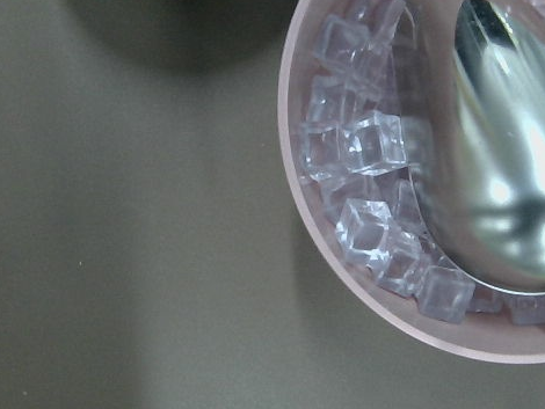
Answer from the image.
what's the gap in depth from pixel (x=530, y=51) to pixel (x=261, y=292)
Approximately 8.6 cm.
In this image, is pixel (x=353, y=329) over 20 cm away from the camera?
Yep.
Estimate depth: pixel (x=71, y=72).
Approximately 29.6 cm.
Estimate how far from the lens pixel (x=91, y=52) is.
Approximately 29.7 cm.
